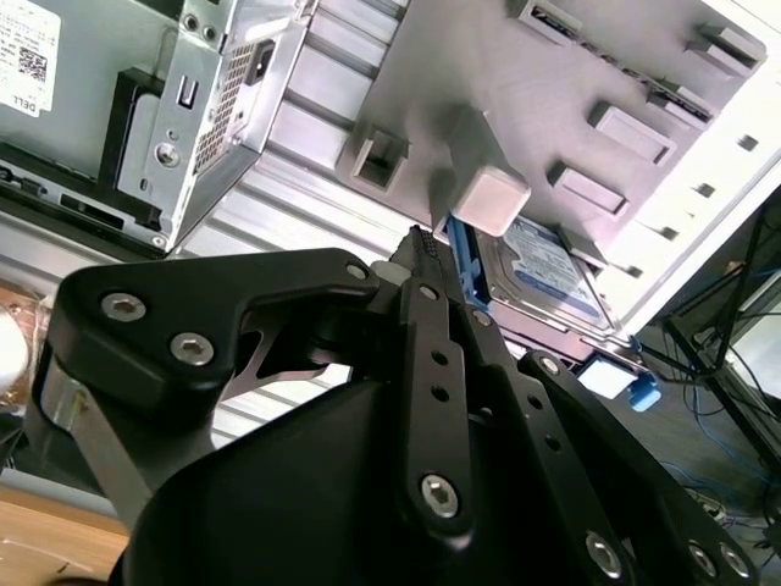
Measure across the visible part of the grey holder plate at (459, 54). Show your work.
Real size: about 21.1 cm
Opposite edges: (382, 69), (644, 200)
Size in pixels = sqrt((644 - 382)^2 + (200 - 69)^2) = 293 px
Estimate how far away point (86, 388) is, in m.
0.072
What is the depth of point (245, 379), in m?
0.096
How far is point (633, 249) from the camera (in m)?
0.385
